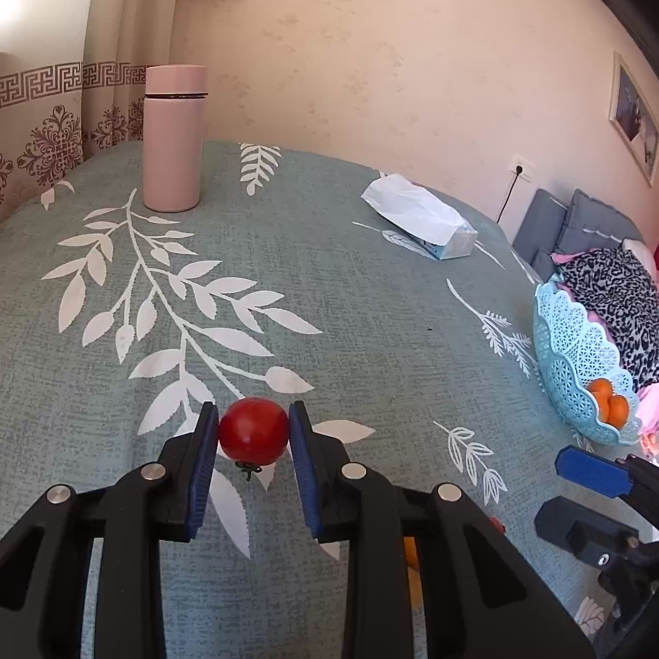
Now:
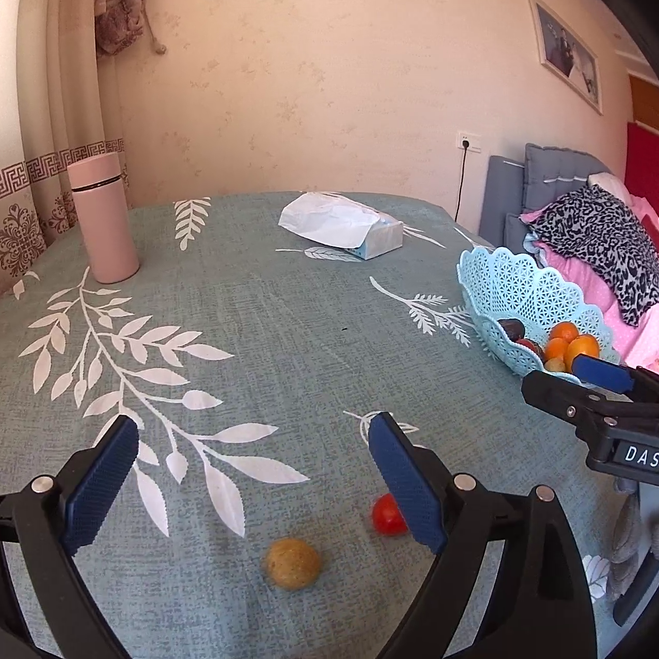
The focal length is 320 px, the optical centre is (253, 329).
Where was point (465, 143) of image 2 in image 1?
[518, 169]
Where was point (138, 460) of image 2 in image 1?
hidden
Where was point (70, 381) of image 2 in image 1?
[110, 323]
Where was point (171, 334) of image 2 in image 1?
[246, 289]
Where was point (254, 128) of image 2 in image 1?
[319, 92]
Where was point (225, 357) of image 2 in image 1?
[313, 332]
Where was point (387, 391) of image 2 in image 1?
[469, 408]
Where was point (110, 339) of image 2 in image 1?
[167, 278]
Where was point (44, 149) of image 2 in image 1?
[105, 56]
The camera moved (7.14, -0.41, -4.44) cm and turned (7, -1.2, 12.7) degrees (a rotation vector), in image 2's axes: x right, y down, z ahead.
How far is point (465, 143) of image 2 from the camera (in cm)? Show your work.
In image 1: (518, 169)
Lens distortion: too large to triangulate
Depth: about 108.6 cm
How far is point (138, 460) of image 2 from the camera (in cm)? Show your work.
In image 1: hidden, so can't triangulate
Depth: about 18.6 cm
